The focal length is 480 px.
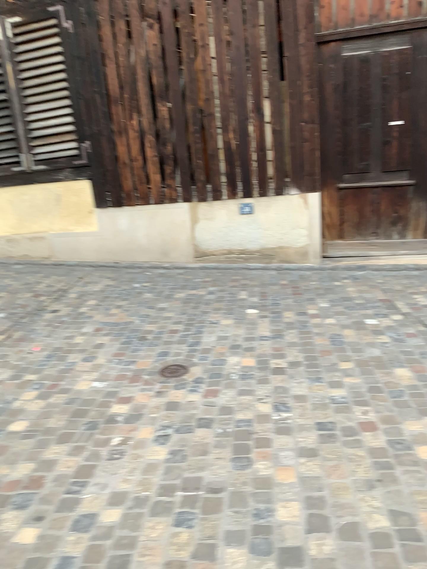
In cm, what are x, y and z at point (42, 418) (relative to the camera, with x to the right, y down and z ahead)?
(-95, 75, 262)

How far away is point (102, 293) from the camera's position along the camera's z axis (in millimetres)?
4652

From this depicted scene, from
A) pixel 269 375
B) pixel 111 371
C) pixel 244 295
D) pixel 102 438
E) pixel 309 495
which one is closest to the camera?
pixel 309 495

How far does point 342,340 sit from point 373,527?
166 centimetres

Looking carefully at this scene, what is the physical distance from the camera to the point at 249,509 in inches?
72.5

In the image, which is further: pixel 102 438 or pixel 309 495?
pixel 102 438

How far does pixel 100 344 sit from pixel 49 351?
1.20 feet

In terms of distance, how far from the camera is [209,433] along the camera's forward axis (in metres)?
2.35

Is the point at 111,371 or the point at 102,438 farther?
the point at 111,371

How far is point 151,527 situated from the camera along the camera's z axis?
1800 millimetres

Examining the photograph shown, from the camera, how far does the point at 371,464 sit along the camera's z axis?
2.02 meters

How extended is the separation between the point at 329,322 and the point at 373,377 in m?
0.92

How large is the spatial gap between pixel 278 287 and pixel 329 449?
253 cm

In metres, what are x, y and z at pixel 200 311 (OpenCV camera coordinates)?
(-0.12, 0.24, 4.06)

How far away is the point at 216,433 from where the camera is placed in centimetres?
235

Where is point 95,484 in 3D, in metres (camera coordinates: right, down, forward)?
(-0.52, 0.88, 2.06)

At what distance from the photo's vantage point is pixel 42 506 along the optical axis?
6.45 feet

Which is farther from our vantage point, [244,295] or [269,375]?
[244,295]

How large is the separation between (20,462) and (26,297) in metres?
2.61

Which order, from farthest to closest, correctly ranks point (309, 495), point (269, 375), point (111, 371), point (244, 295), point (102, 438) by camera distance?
point (244, 295) → point (111, 371) → point (269, 375) → point (102, 438) → point (309, 495)

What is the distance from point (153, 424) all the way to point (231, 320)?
58.4 inches

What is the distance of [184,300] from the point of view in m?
4.36

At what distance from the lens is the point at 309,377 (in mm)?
2791
